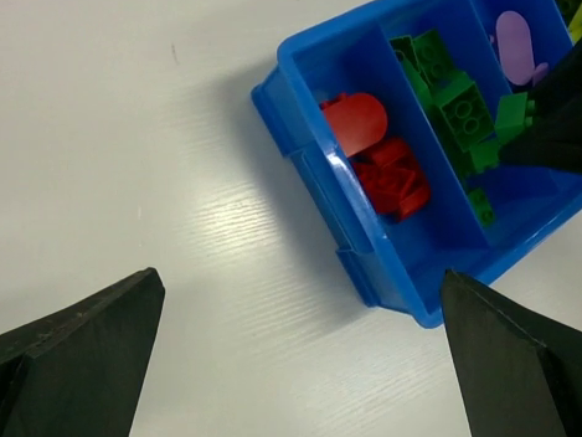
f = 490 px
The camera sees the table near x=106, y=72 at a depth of 32.8 cm.
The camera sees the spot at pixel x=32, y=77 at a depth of 31.4 cm.
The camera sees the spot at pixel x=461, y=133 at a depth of 37.0 cm.
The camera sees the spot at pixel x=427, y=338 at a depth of 39.3 cm.
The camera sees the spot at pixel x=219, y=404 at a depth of 33.8 cm.
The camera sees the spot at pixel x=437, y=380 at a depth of 39.4 cm.
